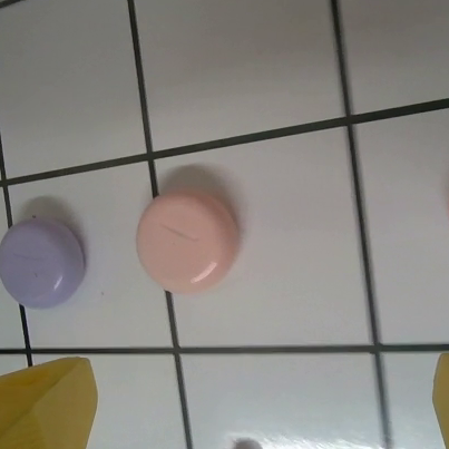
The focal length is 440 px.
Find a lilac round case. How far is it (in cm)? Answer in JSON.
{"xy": [42, 265], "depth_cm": 22.5}
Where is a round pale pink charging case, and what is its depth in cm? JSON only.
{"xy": [188, 232], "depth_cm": 19.5}
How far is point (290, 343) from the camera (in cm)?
20.5
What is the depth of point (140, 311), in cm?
23.1
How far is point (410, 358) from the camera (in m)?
0.188
